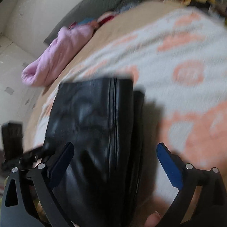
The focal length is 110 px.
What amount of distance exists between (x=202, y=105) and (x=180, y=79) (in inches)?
2.59

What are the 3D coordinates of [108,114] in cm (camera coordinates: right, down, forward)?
(-0.6, 0.1, 13.7)

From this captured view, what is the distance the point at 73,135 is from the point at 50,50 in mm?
1036

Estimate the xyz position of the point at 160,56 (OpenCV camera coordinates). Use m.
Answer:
(0.112, -0.136, 0.213)

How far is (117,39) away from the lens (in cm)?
42.8

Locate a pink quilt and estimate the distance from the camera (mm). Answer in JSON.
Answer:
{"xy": [60, 56], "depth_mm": 805}

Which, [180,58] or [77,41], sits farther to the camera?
[77,41]

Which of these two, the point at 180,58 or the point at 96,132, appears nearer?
the point at 96,132

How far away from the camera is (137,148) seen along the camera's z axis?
136mm

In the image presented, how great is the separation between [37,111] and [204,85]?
4.025 ft

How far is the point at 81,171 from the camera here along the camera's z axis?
11.7 cm

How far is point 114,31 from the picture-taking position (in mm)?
563

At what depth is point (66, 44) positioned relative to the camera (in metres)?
0.776

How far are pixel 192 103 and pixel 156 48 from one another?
0.618ft

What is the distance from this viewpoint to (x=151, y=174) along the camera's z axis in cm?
13.0

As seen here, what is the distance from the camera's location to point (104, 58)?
0.381 metres

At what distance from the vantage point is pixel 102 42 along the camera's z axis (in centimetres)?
56.5

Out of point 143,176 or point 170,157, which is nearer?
point 170,157
